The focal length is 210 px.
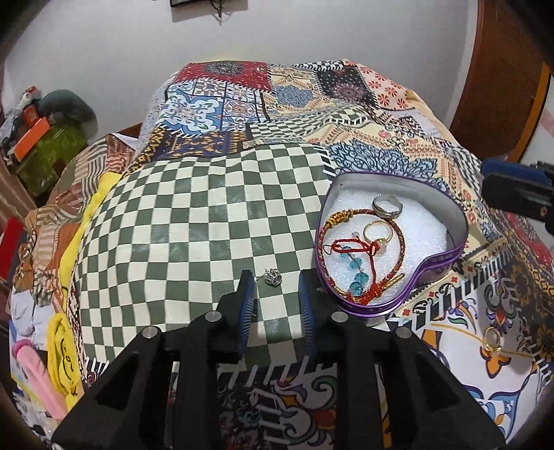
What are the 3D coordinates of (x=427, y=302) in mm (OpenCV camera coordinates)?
(92, 49, 101)

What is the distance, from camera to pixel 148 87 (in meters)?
0.88

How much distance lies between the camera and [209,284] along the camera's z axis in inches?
5.00

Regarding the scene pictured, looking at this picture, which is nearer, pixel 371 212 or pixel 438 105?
pixel 371 212

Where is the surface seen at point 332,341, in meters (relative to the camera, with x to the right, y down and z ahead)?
(0.020, 0.043, 0.067)

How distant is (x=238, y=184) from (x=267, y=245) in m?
0.06

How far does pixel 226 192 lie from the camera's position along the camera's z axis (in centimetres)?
16.2

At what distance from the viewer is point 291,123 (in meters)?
0.32

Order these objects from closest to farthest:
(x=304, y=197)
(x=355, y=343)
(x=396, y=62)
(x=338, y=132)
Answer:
(x=355, y=343)
(x=304, y=197)
(x=338, y=132)
(x=396, y=62)

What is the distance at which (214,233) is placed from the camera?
14.7 cm

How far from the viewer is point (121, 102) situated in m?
0.88

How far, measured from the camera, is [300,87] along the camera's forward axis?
0.49m

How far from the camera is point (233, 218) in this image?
0.15 metres

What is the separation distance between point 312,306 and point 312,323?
1.0 cm

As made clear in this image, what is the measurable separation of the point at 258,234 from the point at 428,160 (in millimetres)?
198

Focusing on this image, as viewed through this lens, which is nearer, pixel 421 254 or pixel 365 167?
pixel 421 254

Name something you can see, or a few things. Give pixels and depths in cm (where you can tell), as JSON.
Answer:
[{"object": "silver ring", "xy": [387, 207]}, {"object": "braided red-and-gold bracelet", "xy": [402, 243]}, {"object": "bedspread", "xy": [194, 222], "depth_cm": 14.8}, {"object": "small silver pendant", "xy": [273, 277], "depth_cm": 13.5}, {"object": "gold ring", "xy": [378, 233]}, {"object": "heart-shaped purple tin", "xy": [446, 258], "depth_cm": 8.8}]

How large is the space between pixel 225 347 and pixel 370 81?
0.70m
